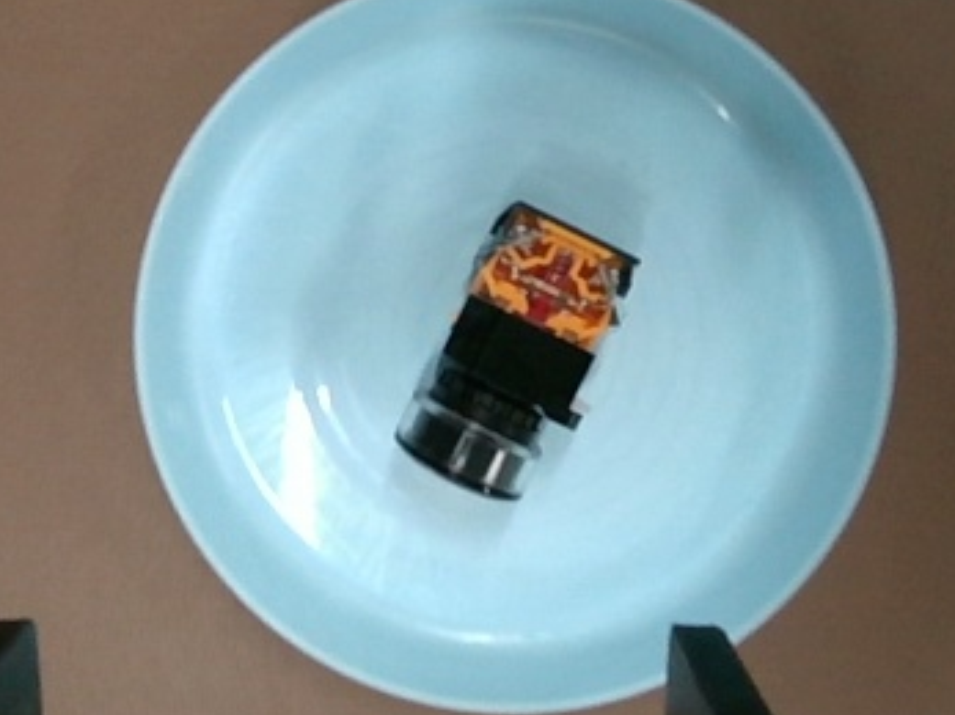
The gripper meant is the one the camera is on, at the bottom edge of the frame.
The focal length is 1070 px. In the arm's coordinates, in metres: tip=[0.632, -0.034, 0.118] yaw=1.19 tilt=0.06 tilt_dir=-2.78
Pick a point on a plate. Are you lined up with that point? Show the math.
Plate: at (331, 435)
Where the gripper would land: (400, 500)
Offset right in the picture ≈ -0.018 m
Offset up in the picture ≈ 0.018 m
Picture right, in the arm's axes = (cos(yaw), sin(yaw)) = (cos(1.19), sin(1.19)) = (0.372, 0.928)
Picture up, in the arm's axes = (-sin(yaw), cos(yaw)) = (-0.928, 0.372)
Move = offset right · picture right + offset up · picture up = -0.018 · (0.372, 0.928) + 0.018 · (-0.928, 0.372) = (-0.023, -0.010) m
Target = tip + move = (0.632, -0.034) + (-0.023, -0.010) = (0.609, -0.044) m
Distance to move = √((-0.023)² + (-0.010)²) = 0.025 m
Lined up (within 0.02 m)? 0.025 ≥ 0.02, so no
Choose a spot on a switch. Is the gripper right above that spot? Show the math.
Switch: at (524, 345)
Where the gripper would land: (400, 500)
Offset right in the picture ≈ 0.031 m
Offset up in the picture ≈ 0.044 m
Picture right, in the arm's axes = (cos(yaw), sin(yaw)) = (cos(1.19), sin(1.19)) = (0.372, 0.928)
Picture up, in the arm's axes = (-sin(yaw), cos(yaw)) = (-0.928, 0.372)
Move = offset right · picture right + offset up · picture up = 0.031 · (0.372, 0.928) + 0.044 · (-0.928, 0.372) = (-0.029, 0.045) m
Target = tip + move = (0.632, -0.034) + (-0.029, 0.045) = (0.603, 0.011) m
Distance to move = √((-0.029)² + 0.045²) = 0.054 m
Lined up (within 0.02 m)? 0.054 ≥ 0.02, so no
